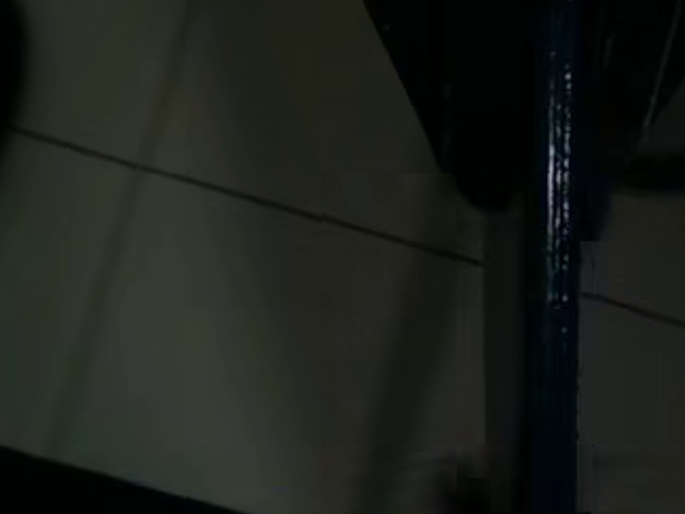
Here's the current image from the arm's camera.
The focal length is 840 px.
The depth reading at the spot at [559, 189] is 8 centimeters.
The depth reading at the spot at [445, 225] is 63 centimeters.
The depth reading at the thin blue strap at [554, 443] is 8 centimeters.
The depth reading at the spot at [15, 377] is 66 centimeters.
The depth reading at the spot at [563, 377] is 8 centimeters.
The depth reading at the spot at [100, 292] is 65 centimeters.
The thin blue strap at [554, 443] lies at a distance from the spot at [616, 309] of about 57 centimeters.
